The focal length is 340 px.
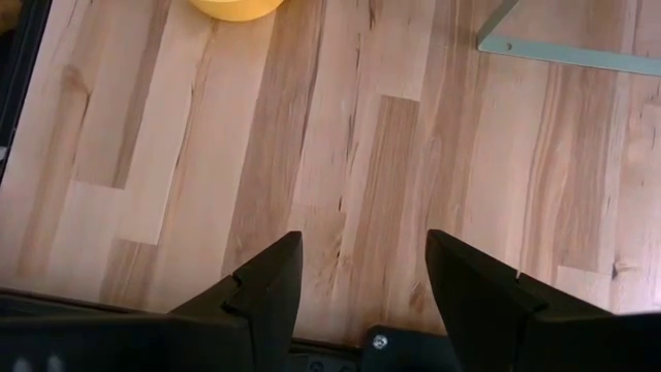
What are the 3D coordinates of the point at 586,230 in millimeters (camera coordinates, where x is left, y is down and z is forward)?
(-206, 36, 272)

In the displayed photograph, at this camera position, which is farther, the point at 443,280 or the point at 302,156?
the point at 302,156

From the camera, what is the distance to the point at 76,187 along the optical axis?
262 millimetres

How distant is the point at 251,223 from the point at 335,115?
4.34 inches

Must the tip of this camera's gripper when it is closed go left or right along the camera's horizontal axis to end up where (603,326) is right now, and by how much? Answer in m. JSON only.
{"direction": "right", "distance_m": 0.025}

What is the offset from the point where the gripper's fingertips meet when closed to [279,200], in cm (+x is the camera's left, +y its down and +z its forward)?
(5.5, -0.7, 15.7)

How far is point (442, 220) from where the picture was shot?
269mm

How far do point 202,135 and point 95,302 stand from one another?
0.497ft

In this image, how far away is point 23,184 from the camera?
260mm

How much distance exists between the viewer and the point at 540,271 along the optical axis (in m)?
0.268

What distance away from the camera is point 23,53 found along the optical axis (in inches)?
10.59

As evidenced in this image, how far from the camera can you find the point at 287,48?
278mm

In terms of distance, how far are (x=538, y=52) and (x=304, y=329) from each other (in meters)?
0.302

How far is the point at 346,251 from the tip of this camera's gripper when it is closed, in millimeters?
158

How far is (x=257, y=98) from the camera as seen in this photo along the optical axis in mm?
274

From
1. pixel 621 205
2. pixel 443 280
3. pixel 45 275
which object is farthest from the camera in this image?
pixel 621 205

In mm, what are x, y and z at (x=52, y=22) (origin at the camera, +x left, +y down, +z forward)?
(234, -136, 273)

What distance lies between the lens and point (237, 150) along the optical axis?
26.9cm

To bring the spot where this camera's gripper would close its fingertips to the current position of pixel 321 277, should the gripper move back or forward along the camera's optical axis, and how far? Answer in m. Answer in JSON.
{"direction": "forward", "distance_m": 0.152}

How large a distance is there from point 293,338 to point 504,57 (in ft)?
0.948

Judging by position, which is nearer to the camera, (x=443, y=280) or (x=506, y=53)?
(x=443, y=280)

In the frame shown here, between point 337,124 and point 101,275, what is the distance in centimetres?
21.8

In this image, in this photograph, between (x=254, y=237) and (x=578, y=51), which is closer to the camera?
(x=254, y=237)

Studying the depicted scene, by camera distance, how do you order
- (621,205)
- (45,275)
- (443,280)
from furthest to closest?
(621,205)
(45,275)
(443,280)

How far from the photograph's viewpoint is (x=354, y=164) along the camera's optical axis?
0.889ft

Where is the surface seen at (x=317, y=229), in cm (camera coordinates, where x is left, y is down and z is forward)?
(1.4, 3.4, 26.5)

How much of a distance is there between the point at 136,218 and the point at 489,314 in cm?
26.8
